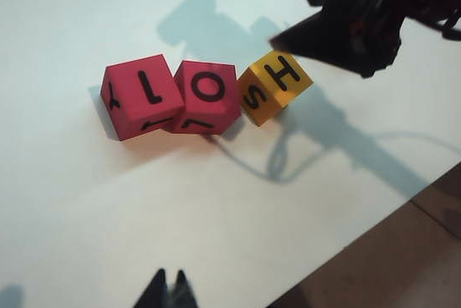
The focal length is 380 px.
How deep is the pink block @ (x=141, y=96) relative to the fingertips, in the gripper's pointing direction, in m? Round it.
Answer:
0.21 metres.
What distance separates the yellow block @ (x=273, y=79) from the camera, in m? Round it.
Answer:
0.33 metres.
Is the yellow block @ (x=273, y=79) further left than the gripper is? True or false?
Answer:
False.
The pink block @ (x=141, y=96) right of the gripper? True or false?
Answer:
False.
